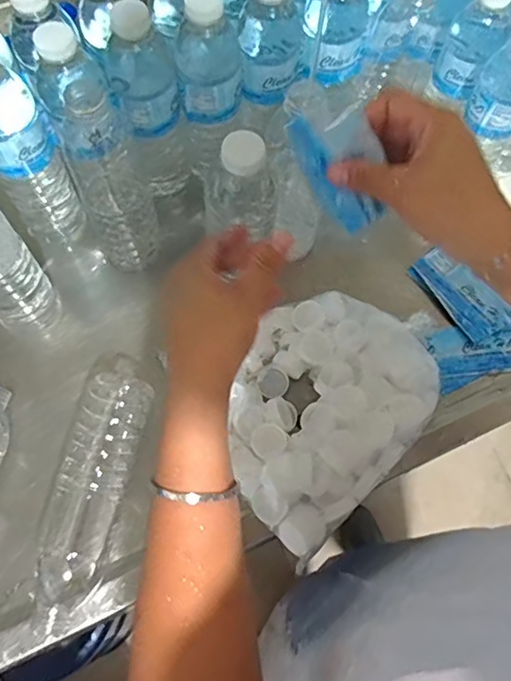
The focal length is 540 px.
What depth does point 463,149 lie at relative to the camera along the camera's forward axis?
12.28 inches

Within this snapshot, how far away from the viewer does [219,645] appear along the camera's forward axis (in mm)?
296

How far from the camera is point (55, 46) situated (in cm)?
41.9

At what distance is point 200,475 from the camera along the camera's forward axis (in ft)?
1.00

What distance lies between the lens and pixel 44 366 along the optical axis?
21.52 inches

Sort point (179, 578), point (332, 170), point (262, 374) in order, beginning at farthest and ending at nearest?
point (262, 374), point (332, 170), point (179, 578)

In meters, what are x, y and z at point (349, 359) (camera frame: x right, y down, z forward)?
(0.088, 0.018, 0.500)

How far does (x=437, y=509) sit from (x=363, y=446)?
3.212 ft

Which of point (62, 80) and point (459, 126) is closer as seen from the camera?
point (459, 126)

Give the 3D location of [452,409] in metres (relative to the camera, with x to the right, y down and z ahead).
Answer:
(0.194, 0.068, 0.529)

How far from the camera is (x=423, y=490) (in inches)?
52.50

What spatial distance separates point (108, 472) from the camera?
486mm

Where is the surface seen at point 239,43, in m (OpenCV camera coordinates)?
(-0.015, -0.267, 0.483)

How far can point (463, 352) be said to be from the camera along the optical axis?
53.8 cm

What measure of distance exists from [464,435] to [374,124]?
1.012 feet

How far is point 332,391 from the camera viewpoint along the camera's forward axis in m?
0.48

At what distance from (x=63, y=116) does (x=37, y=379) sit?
25.3cm

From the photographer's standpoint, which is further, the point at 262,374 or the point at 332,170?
the point at 262,374

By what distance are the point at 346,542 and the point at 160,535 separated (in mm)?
1006

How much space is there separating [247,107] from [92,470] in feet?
1.28

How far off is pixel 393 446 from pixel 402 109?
0.27m

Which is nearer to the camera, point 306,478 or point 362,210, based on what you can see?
point 362,210

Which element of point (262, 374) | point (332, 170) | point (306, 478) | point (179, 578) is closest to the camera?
point (179, 578)
